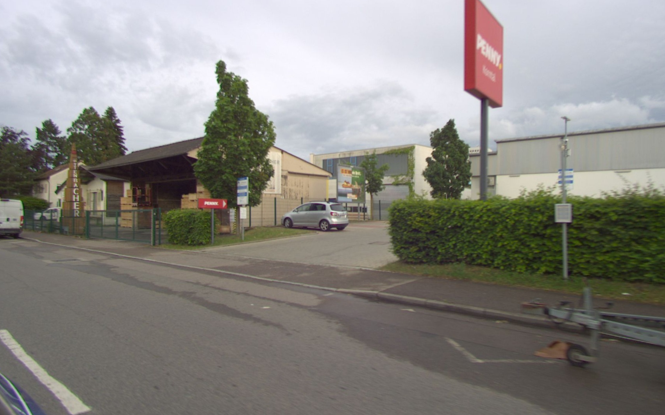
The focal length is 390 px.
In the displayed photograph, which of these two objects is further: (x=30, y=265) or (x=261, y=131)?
(x=261, y=131)

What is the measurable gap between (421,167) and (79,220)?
37.7m

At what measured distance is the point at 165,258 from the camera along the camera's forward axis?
1457 cm

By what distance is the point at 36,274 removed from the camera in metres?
10.6

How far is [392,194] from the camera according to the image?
5195 cm

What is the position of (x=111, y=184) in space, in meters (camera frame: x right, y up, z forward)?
(-23.69, 2.38, 41.72)

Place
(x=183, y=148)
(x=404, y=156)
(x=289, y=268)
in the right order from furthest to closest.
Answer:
1. (x=404, y=156)
2. (x=183, y=148)
3. (x=289, y=268)

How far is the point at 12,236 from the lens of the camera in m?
25.2

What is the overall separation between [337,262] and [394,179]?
133ft

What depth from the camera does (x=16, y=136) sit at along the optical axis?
234 feet

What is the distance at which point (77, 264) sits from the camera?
42.7 ft

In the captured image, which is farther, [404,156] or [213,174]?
[404,156]

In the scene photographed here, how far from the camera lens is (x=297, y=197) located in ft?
106

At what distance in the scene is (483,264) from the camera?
893 centimetres

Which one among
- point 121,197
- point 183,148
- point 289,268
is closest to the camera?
point 289,268

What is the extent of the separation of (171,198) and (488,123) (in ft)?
129

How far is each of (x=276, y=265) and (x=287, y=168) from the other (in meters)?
20.1

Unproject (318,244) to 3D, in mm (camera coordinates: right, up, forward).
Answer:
(-590, -1536, 16507)

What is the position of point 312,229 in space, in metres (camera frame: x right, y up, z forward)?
(-1.09, -1.17, 21.35)

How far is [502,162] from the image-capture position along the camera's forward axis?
4242 centimetres

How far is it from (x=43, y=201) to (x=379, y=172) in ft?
202

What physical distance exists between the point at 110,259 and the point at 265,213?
1478 centimetres

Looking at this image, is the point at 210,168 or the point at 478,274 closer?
the point at 478,274
